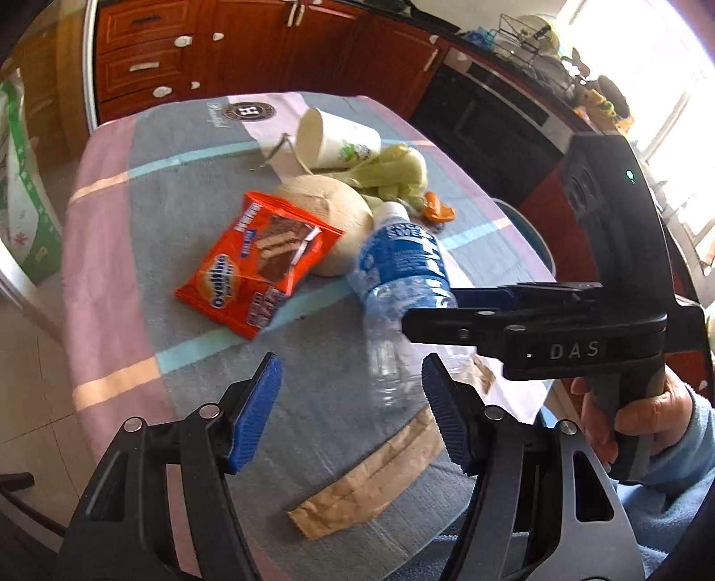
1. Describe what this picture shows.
A hand holds a black gripper device near a cloth-covered table with a clear plastic bottle, an orange-red snack wrapper, a paper cup, a round tan object and other items on it, in a kitchen with reddish-brown wooden cabinets.
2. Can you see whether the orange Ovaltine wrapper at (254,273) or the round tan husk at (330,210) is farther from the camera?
the round tan husk
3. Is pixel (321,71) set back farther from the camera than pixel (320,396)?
yes
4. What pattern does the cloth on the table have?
Wide coloured stripes
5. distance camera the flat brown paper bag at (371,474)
147 mm
